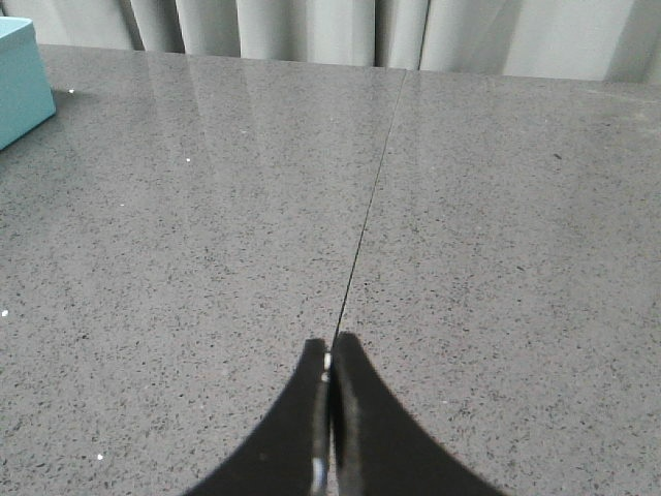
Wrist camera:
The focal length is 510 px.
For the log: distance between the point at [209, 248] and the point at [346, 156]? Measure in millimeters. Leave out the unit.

177

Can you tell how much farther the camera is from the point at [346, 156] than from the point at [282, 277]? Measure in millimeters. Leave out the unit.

129

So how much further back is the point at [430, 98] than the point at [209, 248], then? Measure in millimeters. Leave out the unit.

196

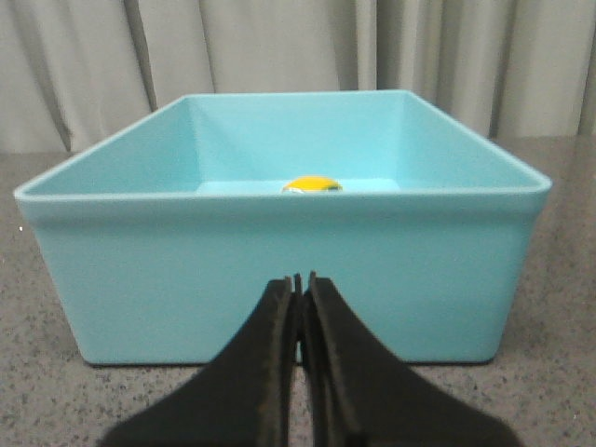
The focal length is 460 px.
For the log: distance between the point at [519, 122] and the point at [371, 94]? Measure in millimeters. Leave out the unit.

346

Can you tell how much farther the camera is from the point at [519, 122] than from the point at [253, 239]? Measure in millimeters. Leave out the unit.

503

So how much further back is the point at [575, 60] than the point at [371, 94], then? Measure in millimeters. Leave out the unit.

163

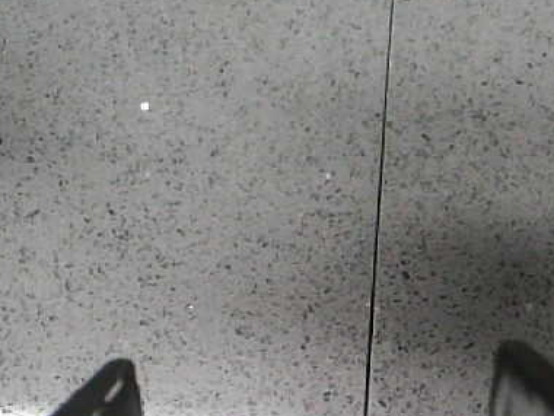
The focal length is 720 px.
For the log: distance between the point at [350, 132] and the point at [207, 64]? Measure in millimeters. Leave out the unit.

73

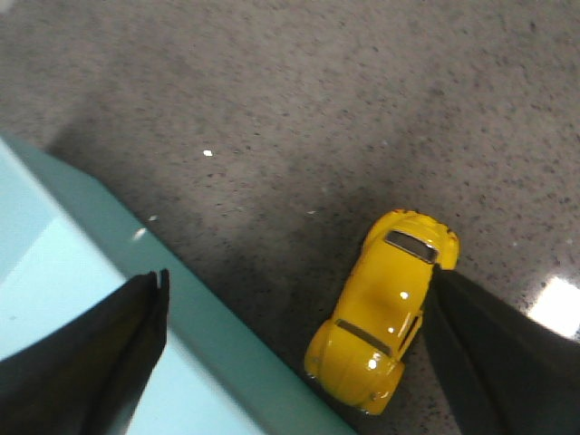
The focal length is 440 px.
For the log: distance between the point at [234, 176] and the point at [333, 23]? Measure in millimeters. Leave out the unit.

123

